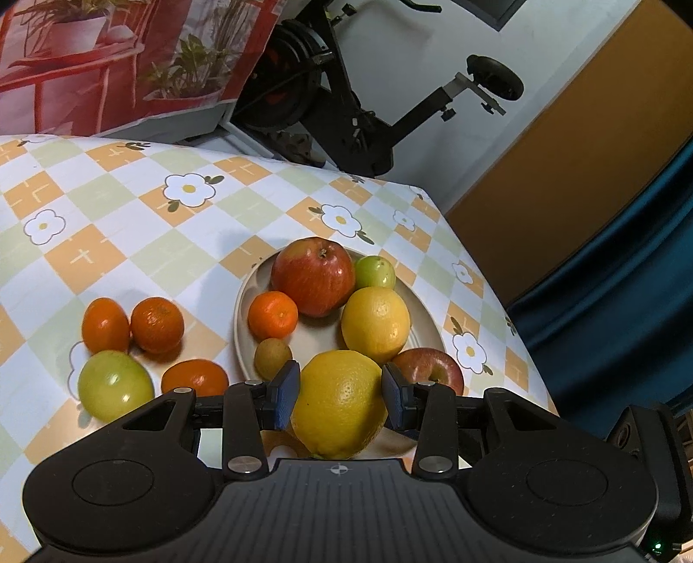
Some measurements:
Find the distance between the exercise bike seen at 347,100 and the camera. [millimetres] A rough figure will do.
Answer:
Depth: 878 mm.
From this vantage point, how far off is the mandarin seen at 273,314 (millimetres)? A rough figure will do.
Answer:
The mandarin seen at 273,314 sits about 225 mm away.
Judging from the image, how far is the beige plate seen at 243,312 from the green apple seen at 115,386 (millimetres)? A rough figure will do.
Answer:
It comes to 109 mm.
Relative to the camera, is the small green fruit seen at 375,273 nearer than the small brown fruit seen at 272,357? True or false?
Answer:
false
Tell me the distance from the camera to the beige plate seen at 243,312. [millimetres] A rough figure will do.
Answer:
226 mm or so.
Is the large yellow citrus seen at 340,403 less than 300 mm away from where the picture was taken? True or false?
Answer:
true
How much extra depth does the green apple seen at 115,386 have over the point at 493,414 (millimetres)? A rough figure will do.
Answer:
Around 57 mm, I think.
